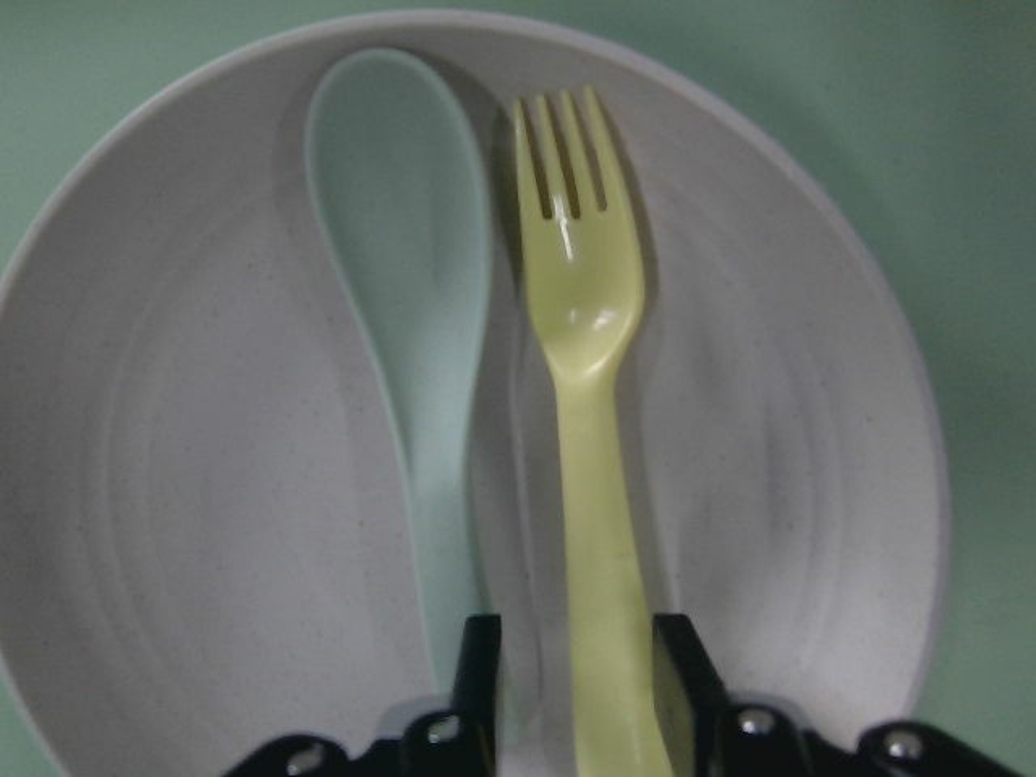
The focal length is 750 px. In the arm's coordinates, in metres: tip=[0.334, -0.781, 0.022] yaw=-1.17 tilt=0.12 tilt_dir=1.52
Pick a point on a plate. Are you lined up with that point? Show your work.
Plate: at (196, 567)
Spot straight below the gripper: (577, 661)
Gap right in the picture ~ -0.092 m
Gap up in the picture ~ 0.017 m
Picture right, in the arm's axes = (cos(yaw), sin(yaw)) = (cos(-1.17), sin(-1.17)) = (0.390, -0.921)
Picture up, in the arm's axes = (-sin(yaw), cos(yaw)) = (0.921, 0.390)
Move = gap right * picture right + gap up * picture up = -0.092 * (0.390, -0.921) + 0.017 * (0.921, 0.390) = (-0.020, 0.091) m
New position = tip + move = (0.334, -0.781) + (-0.020, 0.091) = (0.314, -0.690) m
Length of the move = sqrt((-0.020)**2 + 0.091**2) = 0.093 m
Lined up (within 0.02 m)? 0.093 >= 0.02, so no
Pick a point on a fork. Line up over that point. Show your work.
Fork: at (591, 488)
Spot straight below the gripper: (577, 661)
Gap right in the picture ~ 0.003 m
Gap up in the picture ~ 0.038 m
Picture right, in the arm's axes = (cos(yaw), sin(yaw)) = (cos(-1.17), sin(-1.17)) = (0.390, -0.921)
Picture up, in the arm's axes = (-sin(yaw), cos(yaw)) = (0.921, 0.390)
Move = gap right * picture right + gap up * picture up = 0.003 * (0.390, -0.921) + 0.038 * (0.921, 0.390) = (0.036, 0.012) m
New position = tip + move = (0.334, -0.781) + (0.036, 0.012) = (0.370, -0.769) m
Length of the move = sqrt(0.036**2 + 0.012**2) = 0.038 m
Lined up before moving (within 0.02 m)? 0.038 >= 0.02, so no
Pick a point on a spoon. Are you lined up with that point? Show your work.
Spoon: at (397, 243)
Spot straight below the gripper: (577, 661)
Gap right in the picture ~ -0.037 m
Gap up in the picture ~ 0.090 m
Picture right, in the arm's axes = (cos(yaw), sin(yaw)) = (cos(-1.17), sin(-1.17)) = (0.390, -0.921)
Picture up, in the arm's axes = (-sin(yaw), cos(yaw)) = (0.921, 0.390)
Move = gap right * picture right + gap up * picture up = -0.037 * (0.390, -0.921) + 0.090 * (0.921, 0.390) = (0.068, 0.069) m
New position = tip + move = (0.334, -0.781) + (0.068, 0.069) = (0.402, -0.712) m
Length of the move = sqrt(0.068**2 + 0.069**2) = 0.097 m
Lined up (within 0.02 m)? 0.097 >= 0.02, so no
